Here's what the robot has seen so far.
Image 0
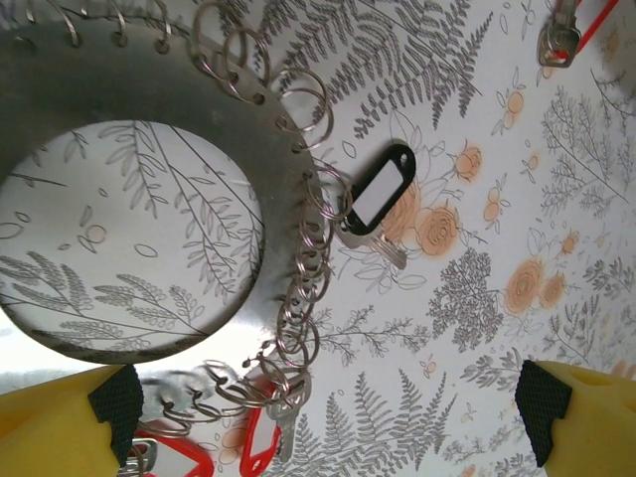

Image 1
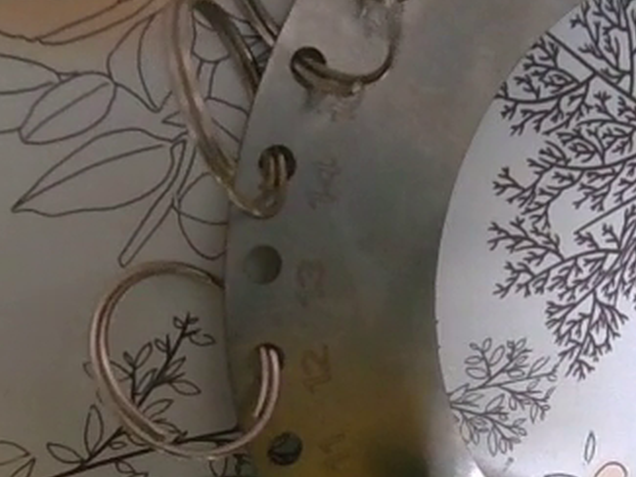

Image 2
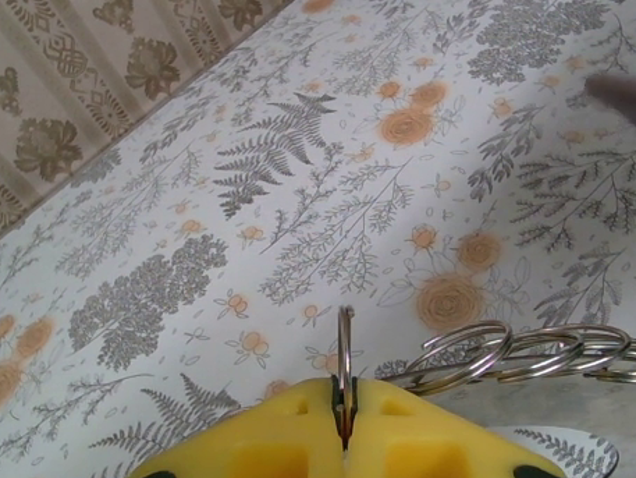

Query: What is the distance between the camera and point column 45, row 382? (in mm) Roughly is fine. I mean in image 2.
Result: Roughly 390 mm from the viewpoint.
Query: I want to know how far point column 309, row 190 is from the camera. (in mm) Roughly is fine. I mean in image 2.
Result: Maybe 431 mm.
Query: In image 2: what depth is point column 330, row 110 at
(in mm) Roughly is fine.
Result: Its depth is about 487 mm.
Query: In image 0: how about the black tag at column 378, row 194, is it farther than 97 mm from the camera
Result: yes
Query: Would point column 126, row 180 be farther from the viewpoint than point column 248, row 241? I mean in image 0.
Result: no
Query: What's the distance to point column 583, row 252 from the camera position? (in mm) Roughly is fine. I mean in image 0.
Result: Estimated at 301 mm.
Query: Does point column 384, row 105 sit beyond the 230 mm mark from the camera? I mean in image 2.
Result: yes
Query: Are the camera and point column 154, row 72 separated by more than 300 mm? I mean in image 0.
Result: no
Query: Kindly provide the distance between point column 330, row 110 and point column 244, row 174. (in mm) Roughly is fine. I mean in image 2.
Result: Estimated: 99 mm.
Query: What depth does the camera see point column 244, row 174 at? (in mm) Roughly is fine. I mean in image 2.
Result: Depth: 468 mm.
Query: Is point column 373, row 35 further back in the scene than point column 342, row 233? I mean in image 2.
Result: yes
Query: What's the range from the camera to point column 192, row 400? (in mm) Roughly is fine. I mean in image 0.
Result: 162 mm, roughly.
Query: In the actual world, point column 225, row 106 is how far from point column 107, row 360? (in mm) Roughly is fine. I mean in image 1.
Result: Somewhere around 32 mm.
